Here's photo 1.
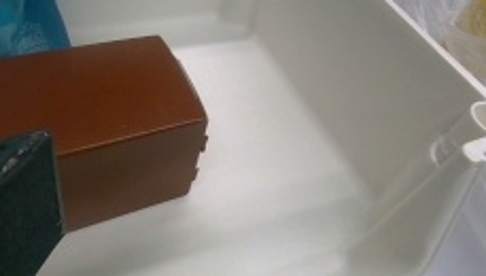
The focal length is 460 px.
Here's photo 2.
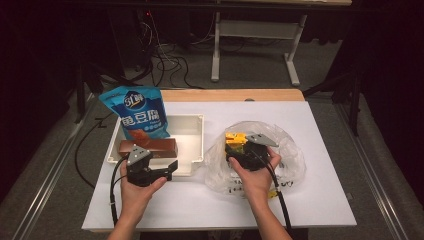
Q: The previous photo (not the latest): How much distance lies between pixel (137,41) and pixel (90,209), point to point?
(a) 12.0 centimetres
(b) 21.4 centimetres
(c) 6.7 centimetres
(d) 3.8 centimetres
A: c
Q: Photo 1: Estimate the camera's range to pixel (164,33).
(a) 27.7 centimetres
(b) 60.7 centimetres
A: a
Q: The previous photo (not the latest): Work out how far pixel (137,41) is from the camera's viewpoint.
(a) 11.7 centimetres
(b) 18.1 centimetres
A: b
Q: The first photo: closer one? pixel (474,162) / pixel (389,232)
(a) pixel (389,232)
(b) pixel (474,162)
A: b
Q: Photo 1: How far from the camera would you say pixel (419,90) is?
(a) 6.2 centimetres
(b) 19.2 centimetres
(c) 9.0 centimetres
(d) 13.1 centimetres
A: b
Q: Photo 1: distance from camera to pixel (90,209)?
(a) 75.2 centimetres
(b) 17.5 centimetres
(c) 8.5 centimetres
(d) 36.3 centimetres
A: b
